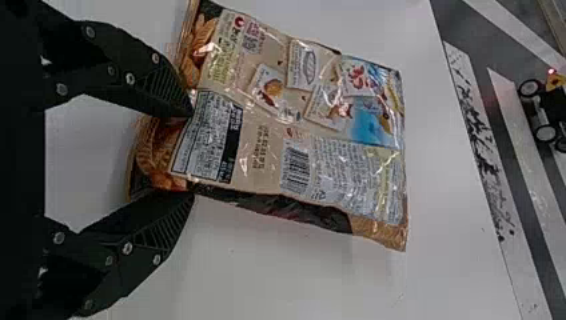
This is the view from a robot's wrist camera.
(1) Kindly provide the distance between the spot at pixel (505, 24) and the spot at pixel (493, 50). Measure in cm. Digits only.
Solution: 97.1
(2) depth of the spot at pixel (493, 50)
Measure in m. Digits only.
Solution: 3.062
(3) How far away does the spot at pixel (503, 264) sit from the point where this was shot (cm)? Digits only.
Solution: 38.0
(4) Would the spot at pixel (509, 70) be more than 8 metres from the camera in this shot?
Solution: No.
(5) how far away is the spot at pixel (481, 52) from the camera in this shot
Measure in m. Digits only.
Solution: 2.842
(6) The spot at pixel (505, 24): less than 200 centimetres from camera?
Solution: No.
